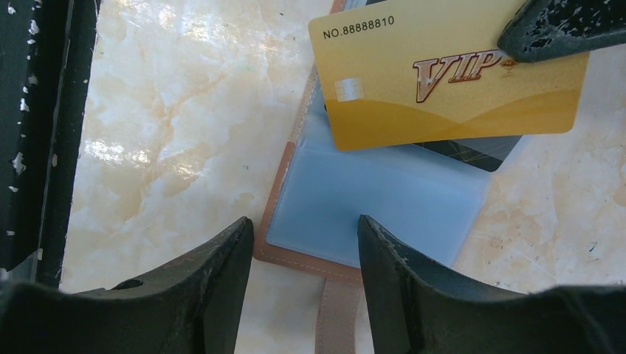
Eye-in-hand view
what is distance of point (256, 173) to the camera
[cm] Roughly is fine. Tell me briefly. Depth: 15 cm.
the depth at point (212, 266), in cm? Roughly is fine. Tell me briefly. 9 cm or so.
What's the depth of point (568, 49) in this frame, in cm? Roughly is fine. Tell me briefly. Somewhere near 9 cm.
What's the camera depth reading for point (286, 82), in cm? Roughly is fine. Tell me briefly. I'd say 14 cm.
